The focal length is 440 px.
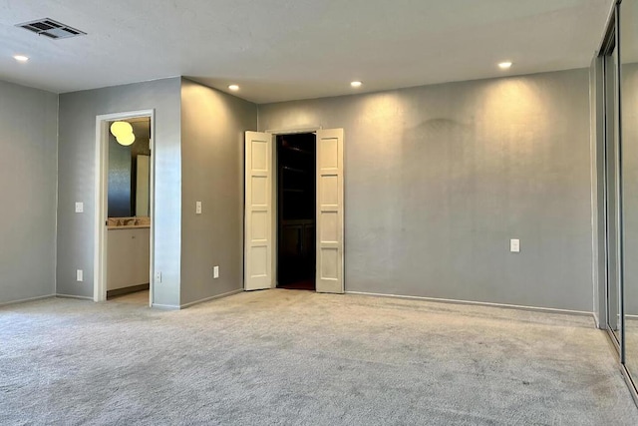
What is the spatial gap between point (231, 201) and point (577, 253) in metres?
3.75

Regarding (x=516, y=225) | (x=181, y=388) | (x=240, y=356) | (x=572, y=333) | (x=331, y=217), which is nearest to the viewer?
(x=181, y=388)

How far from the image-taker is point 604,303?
3674 millimetres

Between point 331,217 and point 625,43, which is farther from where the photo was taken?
point 331,217

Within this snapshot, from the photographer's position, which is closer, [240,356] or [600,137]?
[240,356]

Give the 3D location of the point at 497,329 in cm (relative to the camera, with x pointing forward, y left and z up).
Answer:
(366, -150, -98)

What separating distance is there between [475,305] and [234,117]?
349 cm

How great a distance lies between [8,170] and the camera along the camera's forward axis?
4734 mm

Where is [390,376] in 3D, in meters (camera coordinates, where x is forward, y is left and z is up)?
(2.60, -0.42, -0.97)

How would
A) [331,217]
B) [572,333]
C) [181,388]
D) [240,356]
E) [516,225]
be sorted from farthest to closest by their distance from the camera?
[331,217] → [516,225] → [572,333] → [240,356] → [181,388]

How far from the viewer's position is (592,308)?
4.16 metres

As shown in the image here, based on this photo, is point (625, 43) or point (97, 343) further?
point (97, 343)

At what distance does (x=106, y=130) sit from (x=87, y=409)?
3.68 m

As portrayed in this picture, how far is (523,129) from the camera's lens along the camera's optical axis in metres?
4.44

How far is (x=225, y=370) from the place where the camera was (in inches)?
106

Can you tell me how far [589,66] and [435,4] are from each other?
2.19 meters

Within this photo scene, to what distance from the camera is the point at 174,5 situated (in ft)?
9.59

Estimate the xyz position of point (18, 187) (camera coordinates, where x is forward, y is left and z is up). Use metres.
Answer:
(4.82, 3.32, 0.29)

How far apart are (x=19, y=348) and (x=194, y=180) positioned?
217cm

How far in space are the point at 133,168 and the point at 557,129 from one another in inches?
217

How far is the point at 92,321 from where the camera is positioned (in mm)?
3949

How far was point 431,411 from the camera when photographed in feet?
7.04

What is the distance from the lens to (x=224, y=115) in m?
5.14
